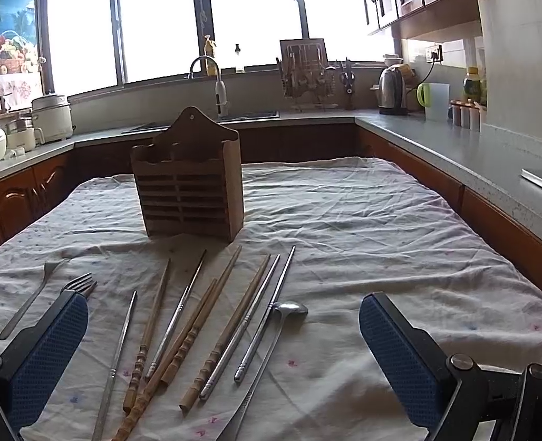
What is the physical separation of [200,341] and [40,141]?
180.6 cm

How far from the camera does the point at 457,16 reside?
3.257 ft

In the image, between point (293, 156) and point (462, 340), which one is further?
point (293, 156)

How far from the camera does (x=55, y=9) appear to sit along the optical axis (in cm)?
174.2

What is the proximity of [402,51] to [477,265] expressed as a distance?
81.18 inches

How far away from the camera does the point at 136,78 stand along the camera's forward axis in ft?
6.639

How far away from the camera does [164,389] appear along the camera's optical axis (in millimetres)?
215

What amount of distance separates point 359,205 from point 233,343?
0.354 metres

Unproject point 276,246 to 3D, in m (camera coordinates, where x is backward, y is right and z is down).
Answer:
(-0.428, 0.007, 0.034)

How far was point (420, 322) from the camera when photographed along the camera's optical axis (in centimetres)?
26.6

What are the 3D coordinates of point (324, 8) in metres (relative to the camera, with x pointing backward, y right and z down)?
(-1.817, 0.409, -1.392)

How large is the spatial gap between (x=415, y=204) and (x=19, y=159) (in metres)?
1.574

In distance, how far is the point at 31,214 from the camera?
3.732 feet

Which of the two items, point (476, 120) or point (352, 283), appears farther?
point (476, 120)

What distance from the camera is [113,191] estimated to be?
709mm

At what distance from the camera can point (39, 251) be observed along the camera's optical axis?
0.423m

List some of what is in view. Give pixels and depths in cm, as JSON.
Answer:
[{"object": "brown wooden utensil holder", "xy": [190, 182], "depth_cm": 42.8}, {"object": "kettle", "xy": [392, 89], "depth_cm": 137.1}, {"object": "table", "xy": [399, 258], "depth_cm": 36.9}, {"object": "metal spoon", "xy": [258, 380], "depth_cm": 22.6}]

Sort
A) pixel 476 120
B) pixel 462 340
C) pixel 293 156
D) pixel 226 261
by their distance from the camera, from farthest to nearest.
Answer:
pixel 293 156, pixel 476 120, pixel 226 261, pixel 462 340
